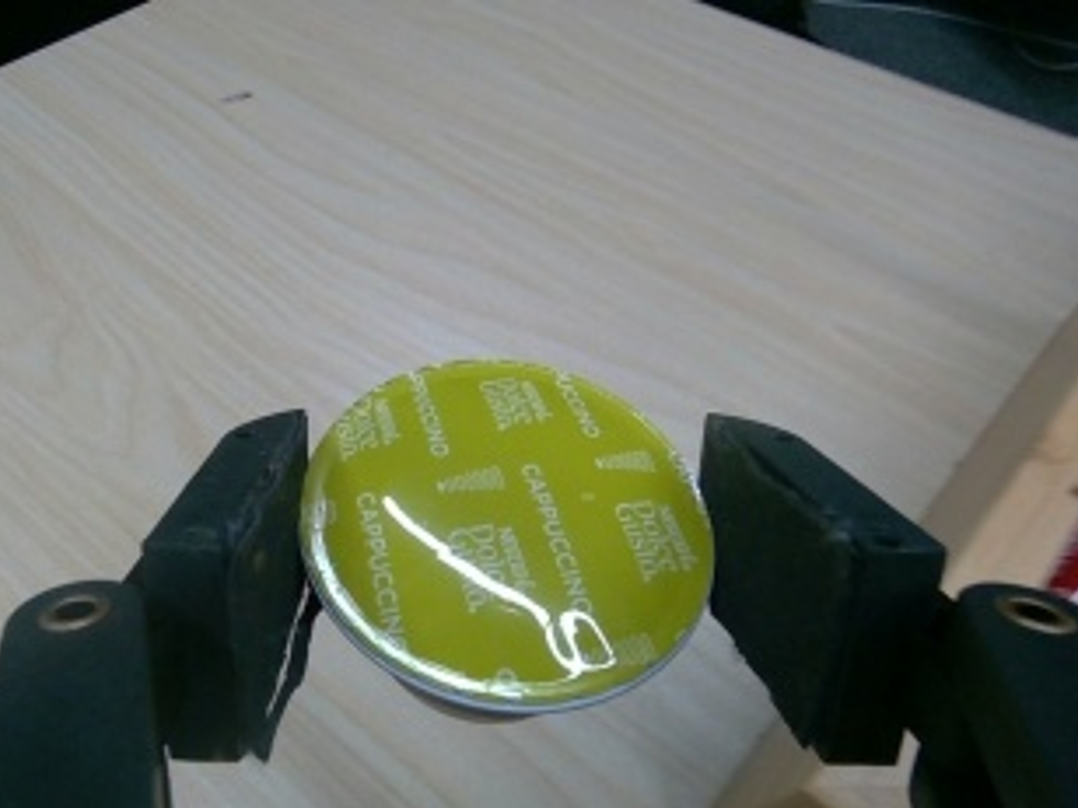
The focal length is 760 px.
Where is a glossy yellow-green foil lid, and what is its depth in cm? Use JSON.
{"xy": [509, 547], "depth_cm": 8.0}
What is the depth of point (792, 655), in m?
0.076
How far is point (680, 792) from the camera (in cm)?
17.9
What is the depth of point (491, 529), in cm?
8.1
